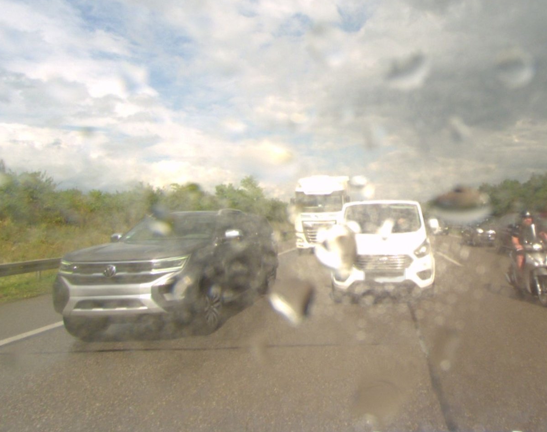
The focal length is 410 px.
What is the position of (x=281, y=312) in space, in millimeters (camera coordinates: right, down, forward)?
(253, 1812, 7908)

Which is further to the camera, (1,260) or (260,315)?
(1,260)

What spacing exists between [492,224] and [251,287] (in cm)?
1676

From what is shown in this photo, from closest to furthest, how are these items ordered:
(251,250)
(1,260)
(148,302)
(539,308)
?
1. (148,302)
2. (539,308)
3. (251,250)
4. (1,260)

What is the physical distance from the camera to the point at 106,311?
5.65 m

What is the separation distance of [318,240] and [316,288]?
1017cm

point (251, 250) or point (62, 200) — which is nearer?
point (251, 250)

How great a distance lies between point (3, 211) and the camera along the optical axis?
23190 millimetres

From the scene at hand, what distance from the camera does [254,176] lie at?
67.0 m

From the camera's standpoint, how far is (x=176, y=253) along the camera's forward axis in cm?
641

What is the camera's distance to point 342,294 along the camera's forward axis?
721cm

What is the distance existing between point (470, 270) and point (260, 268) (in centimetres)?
684

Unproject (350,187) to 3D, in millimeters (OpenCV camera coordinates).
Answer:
(4512, -1601, 22996)

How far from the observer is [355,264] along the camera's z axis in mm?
7103

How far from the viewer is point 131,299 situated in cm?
561

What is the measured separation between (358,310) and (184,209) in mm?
33607

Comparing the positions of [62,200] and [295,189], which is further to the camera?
[62,200]

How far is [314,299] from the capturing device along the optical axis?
895 cm

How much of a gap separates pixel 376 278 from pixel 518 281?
2.73m

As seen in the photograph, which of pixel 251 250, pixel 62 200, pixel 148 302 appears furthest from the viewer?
pixel 62 200

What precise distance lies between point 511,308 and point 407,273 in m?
1.96

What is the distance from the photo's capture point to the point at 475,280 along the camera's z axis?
385 inches

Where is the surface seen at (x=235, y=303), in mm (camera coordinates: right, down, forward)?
(-513, 1447, 7185)
